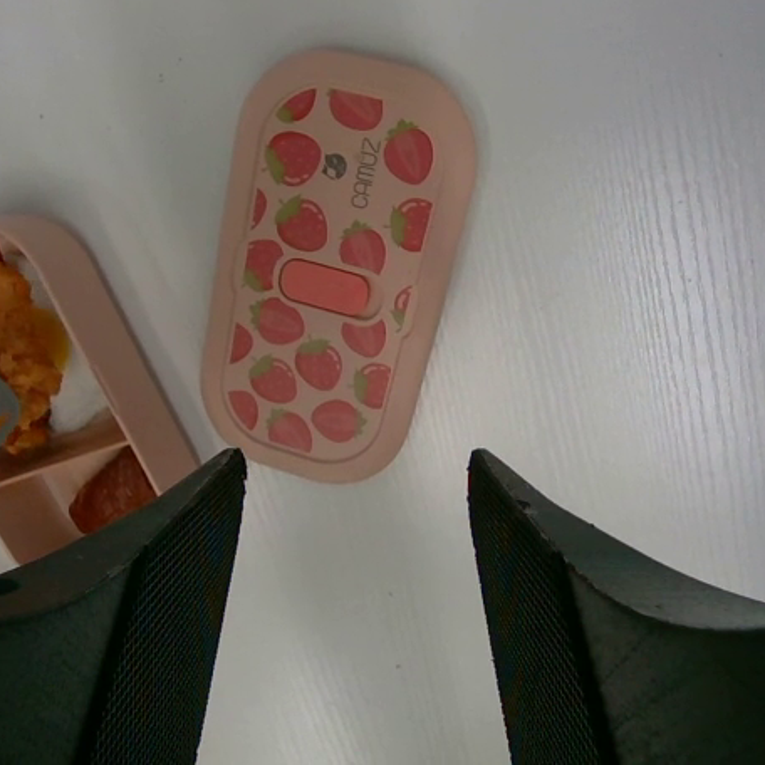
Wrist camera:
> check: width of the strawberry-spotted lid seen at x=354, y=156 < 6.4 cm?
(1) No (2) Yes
1
